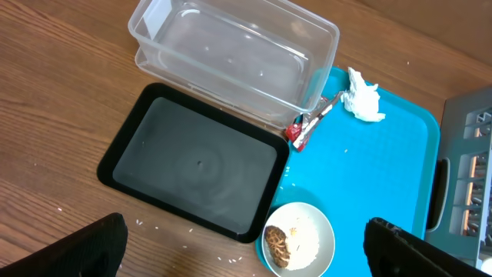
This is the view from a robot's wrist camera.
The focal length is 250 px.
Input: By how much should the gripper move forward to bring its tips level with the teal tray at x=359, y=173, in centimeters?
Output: The remaining forward travel before the fingers are even with the teal tray at x=359, y=173 is 33.7 cm.
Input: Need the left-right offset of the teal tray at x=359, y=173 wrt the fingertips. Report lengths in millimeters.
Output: Centering the tool tip on the teal tray at x=359, y=173 calls for a sideways translation of 220 mm to the right.
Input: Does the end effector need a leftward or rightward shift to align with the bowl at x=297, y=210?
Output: The bowl at x=297, y=210 is positioned to the gripper's right.
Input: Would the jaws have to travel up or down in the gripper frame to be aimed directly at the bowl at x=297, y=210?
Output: For pointing at the bowl at x=297, y=210, the required vertical shift in the tool frame is down.
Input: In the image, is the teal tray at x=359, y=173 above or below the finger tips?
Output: In the image, the teal tray at x=359, y=173 is above the finger tips.
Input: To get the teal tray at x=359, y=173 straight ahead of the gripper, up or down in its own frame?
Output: In gripper coordinates, pointing straight at the teal tray at x=359, y=173 requires the gripper to move down.
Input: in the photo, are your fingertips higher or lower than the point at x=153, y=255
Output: In the photo, the fingertips appear higher than the point at x=153, y=255.
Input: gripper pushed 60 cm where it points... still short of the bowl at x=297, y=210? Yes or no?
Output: no
